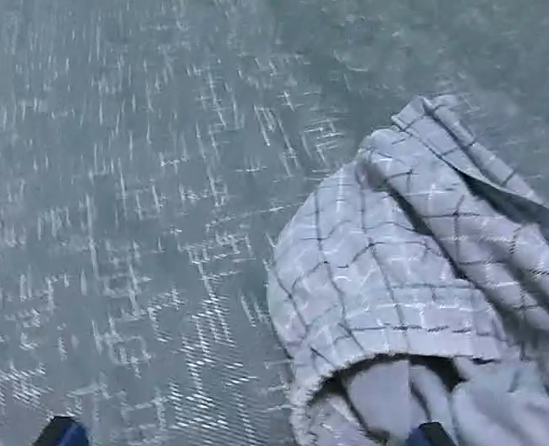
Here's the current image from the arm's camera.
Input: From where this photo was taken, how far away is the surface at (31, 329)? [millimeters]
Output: Approx. 160 millimeters
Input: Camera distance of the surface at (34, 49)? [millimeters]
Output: Approx. 274 millimeters
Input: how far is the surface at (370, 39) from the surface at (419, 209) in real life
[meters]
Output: Approx. 0.188 meters
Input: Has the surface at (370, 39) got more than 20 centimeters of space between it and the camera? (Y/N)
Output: Y
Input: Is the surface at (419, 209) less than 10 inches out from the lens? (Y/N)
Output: Y
